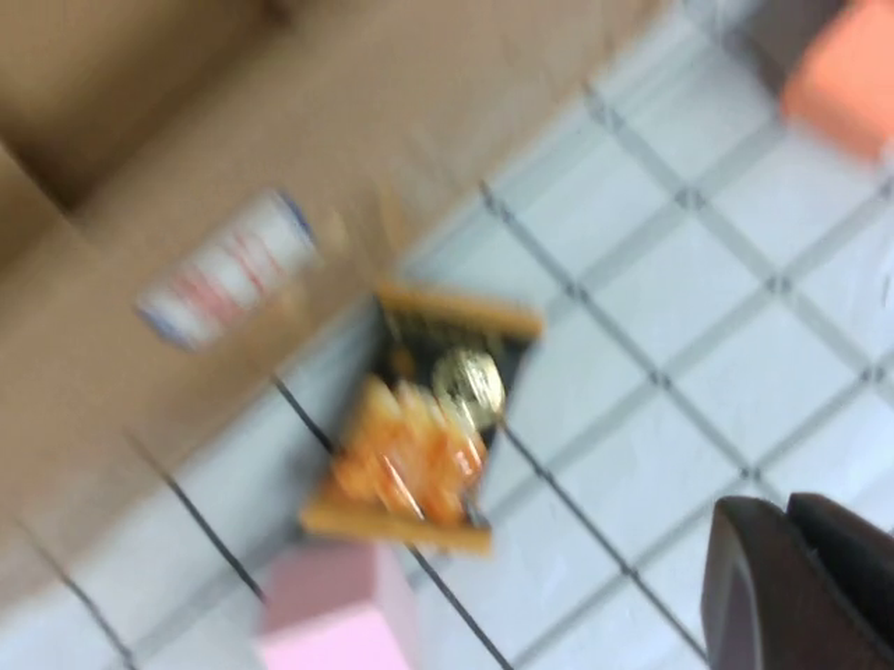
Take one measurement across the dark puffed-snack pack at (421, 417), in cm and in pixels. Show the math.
Physical span ≈ 8.3 cm
Opposite edges: (393, 539), (451, 294)
Span in the image = √((451 − 393)² + (539 − 294)²) = 252 px
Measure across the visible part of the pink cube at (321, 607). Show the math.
Physical span ≈ 4.8 cm
Opposite edges: (266, 607), (414, 607)
Span in the image = 414 − 266 = 148 px
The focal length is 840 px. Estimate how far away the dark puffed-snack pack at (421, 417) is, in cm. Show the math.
Distance = focal length × physical span ÷ span in the image = 840 × 8.3 ÷ 252 = 27.7 cm
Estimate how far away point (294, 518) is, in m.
0.288
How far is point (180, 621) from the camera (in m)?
0.289
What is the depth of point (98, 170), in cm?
31.1
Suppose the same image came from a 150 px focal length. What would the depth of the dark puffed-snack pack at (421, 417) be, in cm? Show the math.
Distance = focal length × physical span ÷ span in the image = 150 × 8.3 ÷ 252 = 4.9 cm
